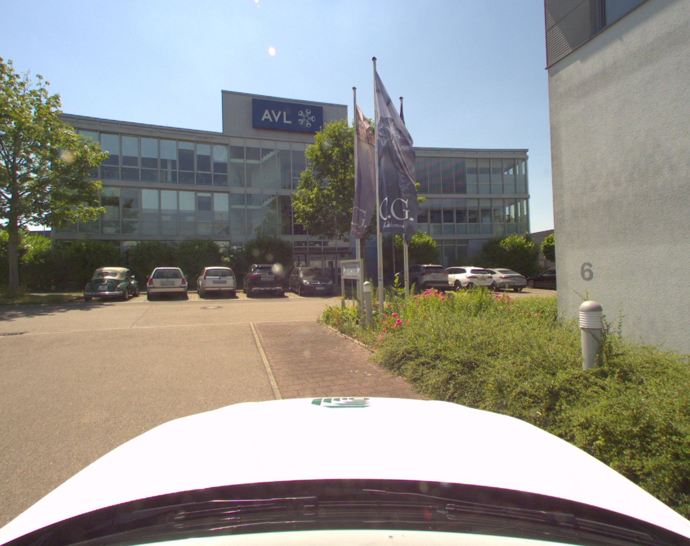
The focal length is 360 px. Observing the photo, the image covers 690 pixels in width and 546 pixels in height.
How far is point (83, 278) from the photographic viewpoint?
1951 centimetres

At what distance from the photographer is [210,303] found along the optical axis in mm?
14924

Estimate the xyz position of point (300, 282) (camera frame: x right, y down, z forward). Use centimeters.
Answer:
(-243, 48, 1882)

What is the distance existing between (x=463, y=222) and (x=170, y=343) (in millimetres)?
30046

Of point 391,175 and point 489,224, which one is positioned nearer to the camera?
point 391,175

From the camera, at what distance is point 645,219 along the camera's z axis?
6766 mm

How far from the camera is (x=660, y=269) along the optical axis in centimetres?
657

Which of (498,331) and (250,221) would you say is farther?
(250,221)

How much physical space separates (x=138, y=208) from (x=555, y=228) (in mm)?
24939

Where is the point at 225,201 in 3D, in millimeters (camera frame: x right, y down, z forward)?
(-9094, -5284, 26531)

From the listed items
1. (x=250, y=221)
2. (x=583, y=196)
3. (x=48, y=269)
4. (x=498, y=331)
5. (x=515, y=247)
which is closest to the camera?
(x=498, y=331)

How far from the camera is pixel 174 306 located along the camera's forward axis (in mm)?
14048

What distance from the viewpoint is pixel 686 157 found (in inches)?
240

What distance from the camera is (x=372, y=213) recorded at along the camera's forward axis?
30.8ft

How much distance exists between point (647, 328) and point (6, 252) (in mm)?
25896

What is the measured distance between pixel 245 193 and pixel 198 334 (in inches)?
825

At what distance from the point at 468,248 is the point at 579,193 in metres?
24.6

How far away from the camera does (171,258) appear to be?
22288 millimetres

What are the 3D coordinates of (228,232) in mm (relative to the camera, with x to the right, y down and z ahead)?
(-8891, -3006, 26626)

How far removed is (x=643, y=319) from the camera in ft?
22.7

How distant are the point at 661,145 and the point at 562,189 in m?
2.08

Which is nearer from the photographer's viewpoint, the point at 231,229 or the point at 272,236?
the point at 272,236

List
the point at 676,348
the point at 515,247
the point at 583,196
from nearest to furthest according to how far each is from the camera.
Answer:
the point at 676,348 < the point at 583,196 < the point at 515,247
